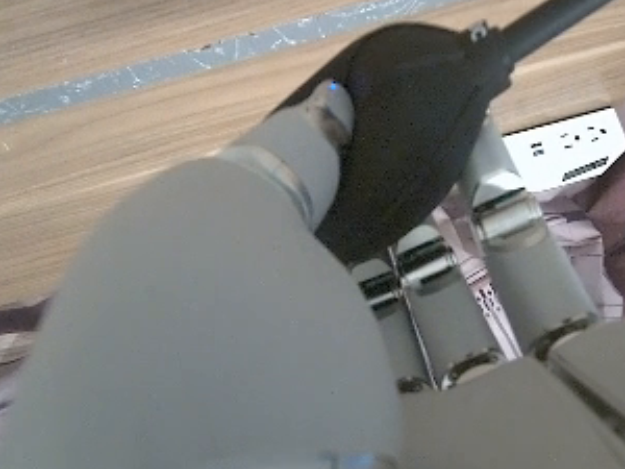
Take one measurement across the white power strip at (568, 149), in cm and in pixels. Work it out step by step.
Physical size ~ 6.5 cm
Edges: (561, 122), (576, 180)
Apparent size = sqrt((576 - 561)**2 + (180 - 122)**2) = 60 px
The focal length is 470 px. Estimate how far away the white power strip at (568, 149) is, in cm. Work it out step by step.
Depth = focal length * physical size / apparent size = 470 * 6.5 / 60 = 50.9 cm
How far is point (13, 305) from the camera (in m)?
0.532
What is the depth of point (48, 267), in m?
0.478
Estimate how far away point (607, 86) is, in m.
0.464
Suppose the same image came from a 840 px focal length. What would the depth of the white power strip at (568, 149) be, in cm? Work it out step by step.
Depth = focal length * physical size / apparent size = 840 * 6.5 / 60 = 91.0 cm
